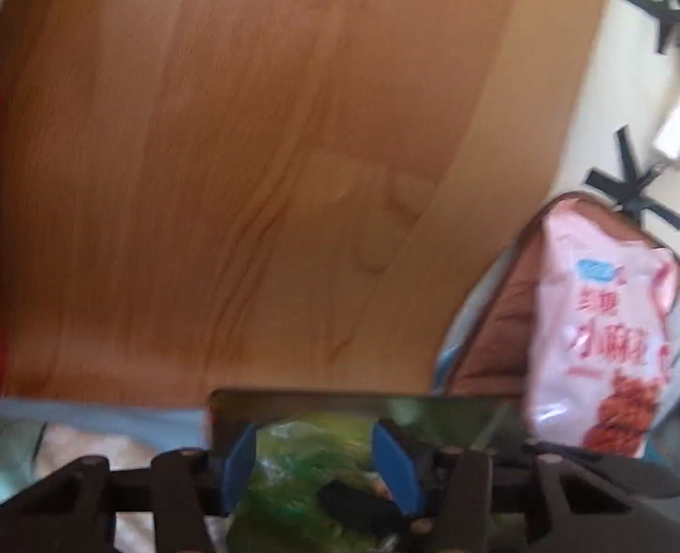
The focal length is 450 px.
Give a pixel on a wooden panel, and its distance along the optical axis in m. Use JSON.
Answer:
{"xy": [280, 154], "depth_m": 0.251}

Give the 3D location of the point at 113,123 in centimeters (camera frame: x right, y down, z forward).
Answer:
(-12.2, -8.7, 21.2)

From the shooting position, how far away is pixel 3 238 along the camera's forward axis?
0.218 metres

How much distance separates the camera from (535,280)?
36.3cm

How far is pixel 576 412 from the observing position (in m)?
0.318

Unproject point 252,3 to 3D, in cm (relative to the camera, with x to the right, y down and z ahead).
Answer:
(-4.3, -14.4, 20.0)

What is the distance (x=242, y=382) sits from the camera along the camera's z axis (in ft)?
1.129

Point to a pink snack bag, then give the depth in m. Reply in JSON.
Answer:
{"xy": [604, 334], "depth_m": 0.319}

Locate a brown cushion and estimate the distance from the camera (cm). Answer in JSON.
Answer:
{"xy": [496, 322], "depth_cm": 38.5}

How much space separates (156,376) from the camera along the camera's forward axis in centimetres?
30.4

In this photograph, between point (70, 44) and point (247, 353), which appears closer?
point (70, 44)

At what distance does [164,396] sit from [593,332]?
338mm

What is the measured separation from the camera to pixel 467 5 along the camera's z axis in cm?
22.6

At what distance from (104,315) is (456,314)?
0.948ft

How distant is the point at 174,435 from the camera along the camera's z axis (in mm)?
268

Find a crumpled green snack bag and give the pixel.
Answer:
(304, 478)

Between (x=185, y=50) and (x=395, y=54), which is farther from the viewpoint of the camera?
(x=395, y=54)

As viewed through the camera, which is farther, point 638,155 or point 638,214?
point 638,214

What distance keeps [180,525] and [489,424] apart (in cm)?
26.8

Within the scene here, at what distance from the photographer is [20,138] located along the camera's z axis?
19.4 cm

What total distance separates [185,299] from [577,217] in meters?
0.314
